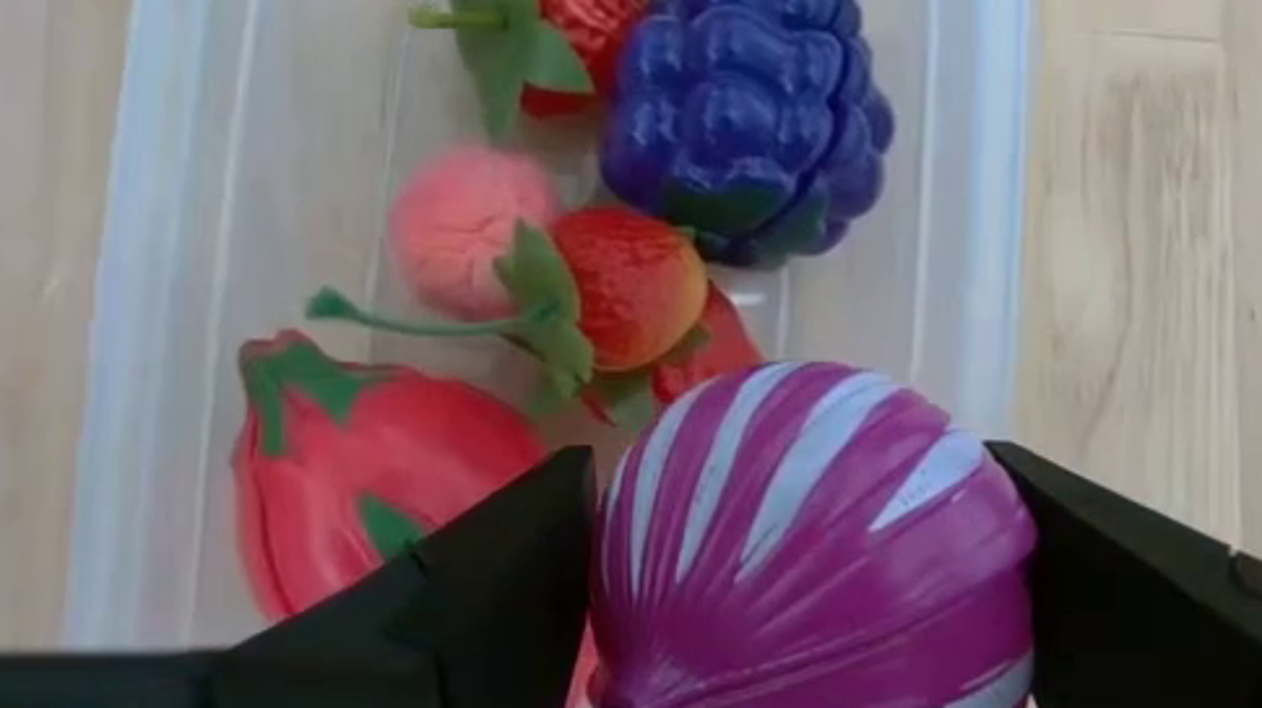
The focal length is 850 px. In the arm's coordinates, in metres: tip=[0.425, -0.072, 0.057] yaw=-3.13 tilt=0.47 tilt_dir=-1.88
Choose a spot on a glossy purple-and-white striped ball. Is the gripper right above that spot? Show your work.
Glossy purple-and-white striped ball: pixel (810, 558)
Spot straight below the gripper: (785, 481)
Error right in the image ≈ -0.006 m (as if seen from straight overhead; perspective puts the point's pixel right of the landing spot)
Error up in the image ≈ -0.005 m
Image right, in the arm's axes = (cos(yaw), sin(yaw)) = (cos(-3.13), sin(-3.13)) = (-1.000, -0.012)
Image up, in the arm's axes = (-sin(yaw), cos(yaw)) = (0.012, -1.000)
Move = error right × image right + error up × image up = -0.006 × (-1.000, -0.012) + (-0.005) × (0.012, -1.000) = (0.006, 0.005) m
Target = tip + move = (0.425, -0.072) + (0.006, 0.005) = (0.431, -0.067) m
Length of the move = √(0.006² + 0.005²) = 0.008 m
Lined up (within 0.02 m)? 0.008 < 0.02, so yes
